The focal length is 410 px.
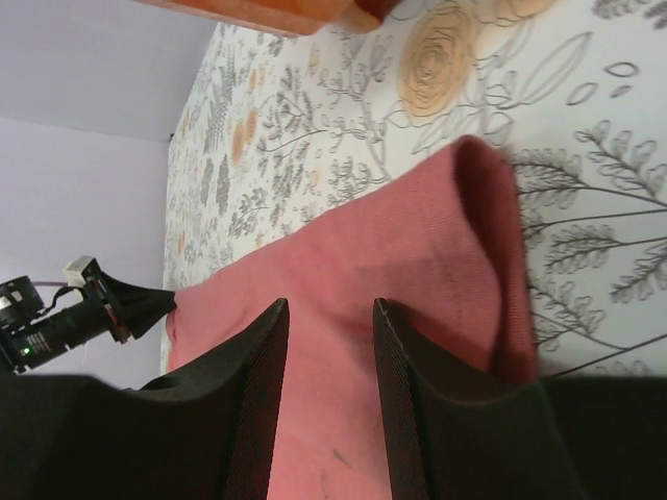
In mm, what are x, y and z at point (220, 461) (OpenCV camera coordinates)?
(-17, 32, 62)

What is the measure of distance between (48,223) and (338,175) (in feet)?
2.828

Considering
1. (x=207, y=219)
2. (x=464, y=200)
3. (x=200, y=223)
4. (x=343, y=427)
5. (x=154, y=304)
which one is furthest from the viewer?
(x=154, y=304)

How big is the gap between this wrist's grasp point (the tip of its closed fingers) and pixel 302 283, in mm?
61

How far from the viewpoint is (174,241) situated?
0.736m

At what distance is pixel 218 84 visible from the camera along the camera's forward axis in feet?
1.510

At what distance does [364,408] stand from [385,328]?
6.7 centimetres

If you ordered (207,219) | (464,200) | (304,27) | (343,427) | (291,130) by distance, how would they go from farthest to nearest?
1. (207,219)
2. (291,130)
3. (343,427)
4. (304,27)
5. (464,200)

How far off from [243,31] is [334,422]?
0.346m

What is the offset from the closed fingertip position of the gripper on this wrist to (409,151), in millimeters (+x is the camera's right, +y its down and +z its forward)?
(29, -57, 0)

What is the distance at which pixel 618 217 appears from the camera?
0.086m

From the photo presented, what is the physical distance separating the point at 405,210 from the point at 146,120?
839 millimetres

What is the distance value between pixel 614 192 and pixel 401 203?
6.4 centimetres

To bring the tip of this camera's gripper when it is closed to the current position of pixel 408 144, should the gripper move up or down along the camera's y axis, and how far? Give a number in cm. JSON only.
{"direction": "up", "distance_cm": 6.0}

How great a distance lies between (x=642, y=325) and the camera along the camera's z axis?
0.081 metres

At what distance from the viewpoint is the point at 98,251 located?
868 mm

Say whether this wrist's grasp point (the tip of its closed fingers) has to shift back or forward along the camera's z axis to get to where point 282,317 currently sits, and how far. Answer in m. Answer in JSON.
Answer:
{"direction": "back", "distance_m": 0.021}

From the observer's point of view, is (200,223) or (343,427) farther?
(200,223)

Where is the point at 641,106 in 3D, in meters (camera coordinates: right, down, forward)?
(0.063, -0.030, 0.083)

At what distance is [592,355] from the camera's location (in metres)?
0.089

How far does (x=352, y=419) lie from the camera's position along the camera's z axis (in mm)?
174

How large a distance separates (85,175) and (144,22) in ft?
1.529

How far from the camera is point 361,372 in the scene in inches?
6.70

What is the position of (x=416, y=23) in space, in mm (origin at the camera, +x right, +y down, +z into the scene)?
(30, -84, 148)

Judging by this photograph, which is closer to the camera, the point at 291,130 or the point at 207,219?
the point at 291,130

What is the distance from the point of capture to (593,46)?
0.091 meters

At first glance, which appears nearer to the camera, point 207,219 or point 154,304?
point 207,219
